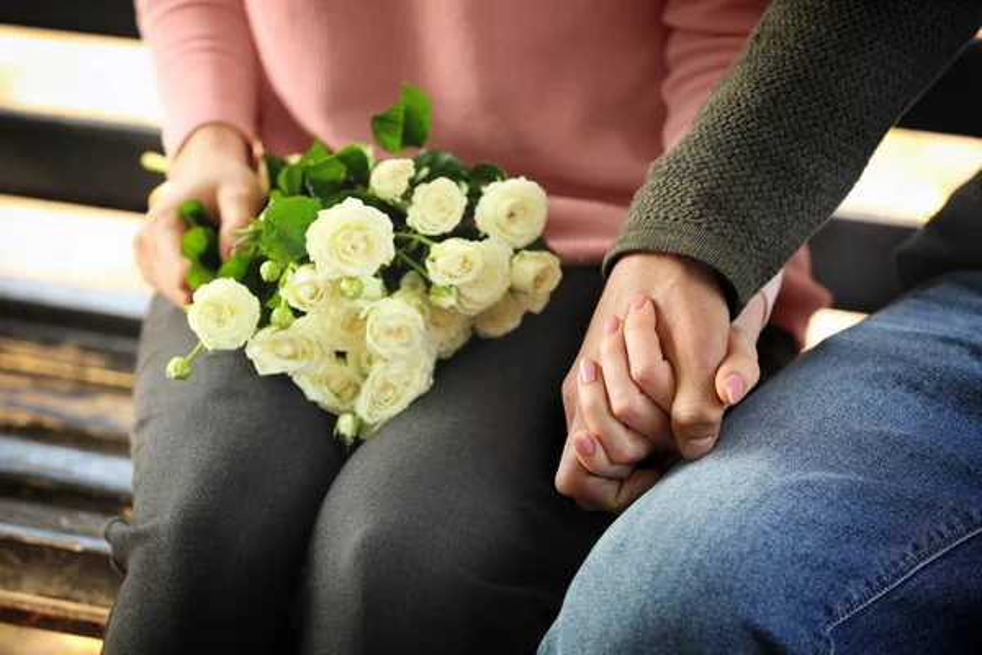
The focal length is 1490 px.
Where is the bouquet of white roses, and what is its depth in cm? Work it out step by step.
Position in the image: (370, 269)
Edges: (167, 367), (544, 213)
Apparent size = √((544 - 167)² + (367 - 213)²) = 407 px
Actual size ≈ 25.5 cm
Distance from the camera = focal length · actual size / apparent size = 1490 · 25.5 / 407 = 93.4 cm
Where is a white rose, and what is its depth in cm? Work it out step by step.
Position in the image: (351, 241)
Edges: (306, 248), (391, 234)
Apparent size = √((391 - 306)² + (248 - 234)²) = 86 px
Actual size ≈ 5.1 cm
Distance from the camera = focal length · actual size / apparent size = 1490 · 5.1 / 86 = 88.4 cm
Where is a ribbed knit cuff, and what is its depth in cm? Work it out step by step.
Position in the image: (694, 249)
Edges: (622, 228), (766, 280)
Apparent size = √((766 - 622)² + (280 - 228)²) = 153 px
Actual size ≈ 9.0 cm
Distance from the camera = focal length · actual size / apparent size = 1490 · 9.0 / 153 = 87.6 cm
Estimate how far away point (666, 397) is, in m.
0.86
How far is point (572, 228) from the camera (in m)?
1.04
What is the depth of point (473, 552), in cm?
88.0
